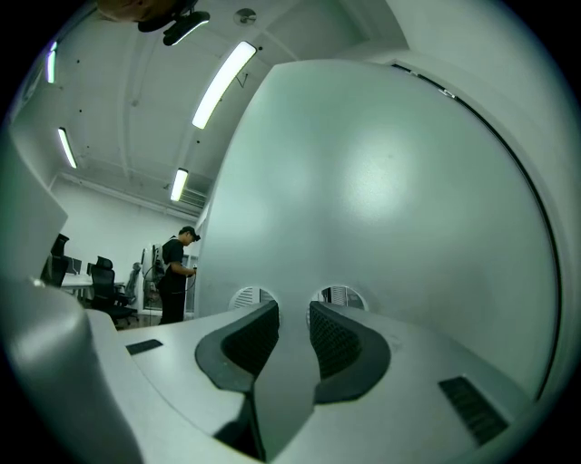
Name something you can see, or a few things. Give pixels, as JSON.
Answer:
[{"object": "door", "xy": [381, 182]}]

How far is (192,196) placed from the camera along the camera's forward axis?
129.91 inches

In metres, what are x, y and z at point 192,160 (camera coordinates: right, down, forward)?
(-2.372, -1.693, 2.612)

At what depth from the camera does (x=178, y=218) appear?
354.7 cm

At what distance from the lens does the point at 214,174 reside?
10.250ft

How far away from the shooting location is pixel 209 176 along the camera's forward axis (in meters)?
3.158

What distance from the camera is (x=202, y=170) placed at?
295.9cm

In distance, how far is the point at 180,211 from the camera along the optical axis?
3464 mm

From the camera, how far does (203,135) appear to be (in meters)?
2.120

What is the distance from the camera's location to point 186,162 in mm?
2588

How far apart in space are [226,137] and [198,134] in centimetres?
60.1

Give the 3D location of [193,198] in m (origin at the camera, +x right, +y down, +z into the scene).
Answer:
(-2.787, -0.965, 3.350)
